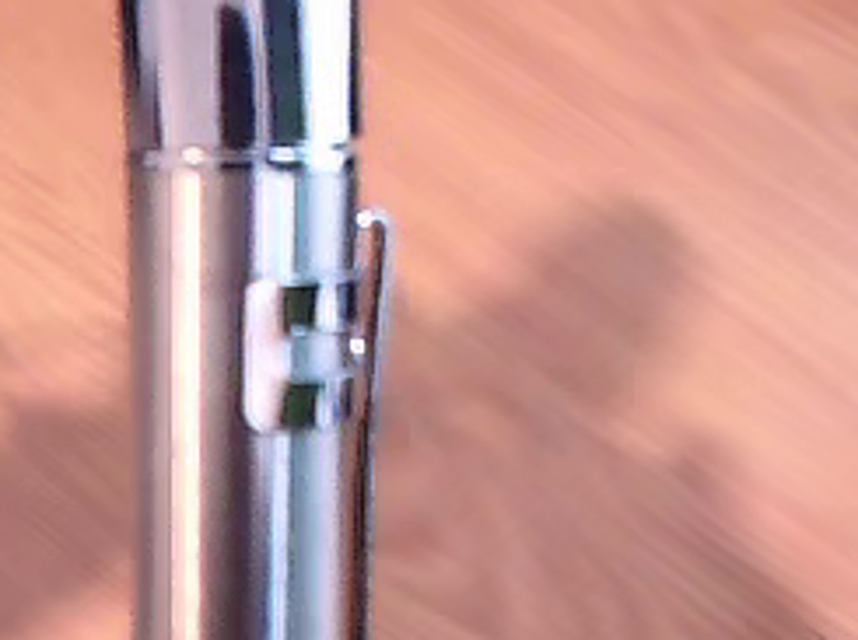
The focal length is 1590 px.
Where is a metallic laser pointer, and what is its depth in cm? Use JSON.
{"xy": [260, 271], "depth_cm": 10.6}
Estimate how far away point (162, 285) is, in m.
0.108
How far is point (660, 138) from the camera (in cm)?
43.3
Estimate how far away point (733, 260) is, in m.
0.407
